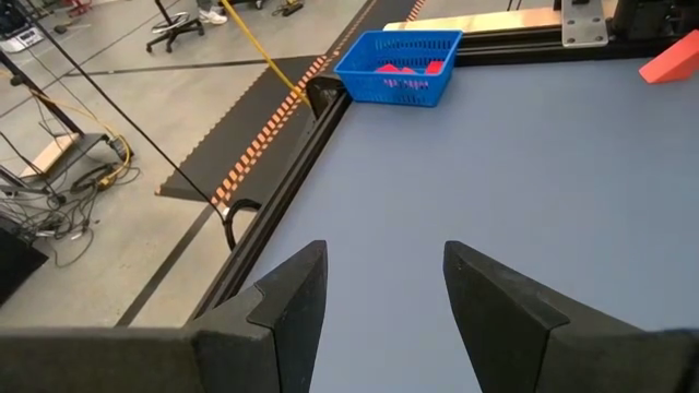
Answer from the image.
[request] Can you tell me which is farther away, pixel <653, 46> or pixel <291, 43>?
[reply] pixel <291, 43>
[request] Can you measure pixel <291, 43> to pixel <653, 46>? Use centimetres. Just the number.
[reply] 299.3
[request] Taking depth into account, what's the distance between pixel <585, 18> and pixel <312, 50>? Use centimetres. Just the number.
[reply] 256.6
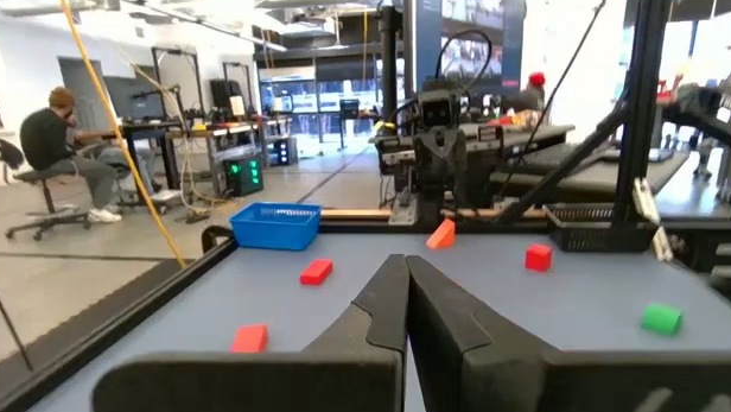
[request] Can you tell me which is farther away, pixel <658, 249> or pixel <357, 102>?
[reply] pixel <357, 102>
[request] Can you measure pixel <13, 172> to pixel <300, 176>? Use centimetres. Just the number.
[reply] 296.1
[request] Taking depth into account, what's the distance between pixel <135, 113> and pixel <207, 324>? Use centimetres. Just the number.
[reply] 470.4
